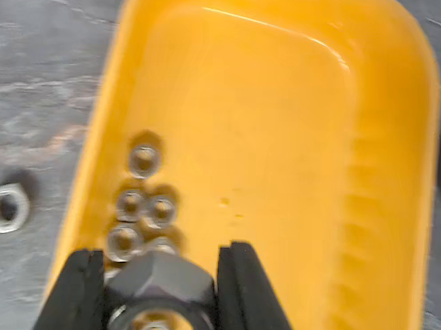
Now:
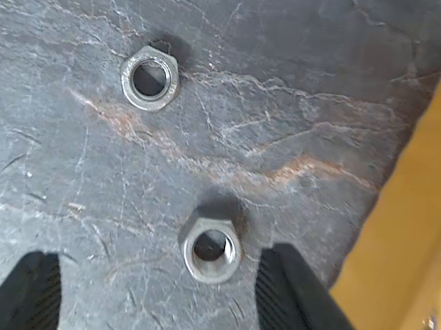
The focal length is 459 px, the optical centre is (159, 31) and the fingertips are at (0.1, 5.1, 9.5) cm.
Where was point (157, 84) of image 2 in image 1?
out of view
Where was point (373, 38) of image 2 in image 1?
[98, 32]
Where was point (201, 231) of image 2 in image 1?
out of view
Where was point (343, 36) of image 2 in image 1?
[77, 36]
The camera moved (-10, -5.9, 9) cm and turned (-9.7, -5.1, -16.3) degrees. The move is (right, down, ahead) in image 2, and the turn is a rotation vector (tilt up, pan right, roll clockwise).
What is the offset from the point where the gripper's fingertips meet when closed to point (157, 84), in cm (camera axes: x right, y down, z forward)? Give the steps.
Same point in image 1: out of view, so can't triangulate
Depth by eye ≈ 20.0 cm
Right of the camera = (x - centre x) × depth / focal length = (157 - 159) × 20.0 / 459 = -0.1 cm
Down from the camera = (y - centre y) × depth / focal length = (84 - 31) × 20.0 / 459 = 2.3 cm
Offset = (right, down, depth) - fingertips = (-0.1, 2.3, 20.0) - (0.1, 5.1, 9.5) = (-0.2, -2.8, 10.5) cm
If I closed now, would that point be between the fingertips? no
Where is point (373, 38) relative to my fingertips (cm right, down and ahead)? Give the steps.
Same point in image 1: (98, 32)
Lens distortion: small
Corrected for the turn = (98, 32) rotated by (9.7, 5.1, 16.3) degrees = (151, -57)
Disparity in x = 151 - 373 = -222 px
Pixels from centre = 151 - 159 = -8 px
Depth = (focal length × move right - pixels from centre × move ahead) / disparity = (459 × (-10) - (-8) × 9) / (-222) = (-4590 - (-72)) / (-222) = -4518 / (-222) = 20.4 cm
Right of the camera = (x - centre x) × depth / focal length = (373 - 159) × 20.4 / 459 = 9.5 cm
Down from the camera = (y - centre y) × depth / focal length = (38 - 31) × 20.4 / 459 = 0.3 cm
Offset = (right, down, depth) - fingertips = (9.5, 0.3, 20.4) - (0.1, 5.1, 9.5) = (9.4, -4.8, 10.9) cm
If I closed now, would that point be between the fingertips? no
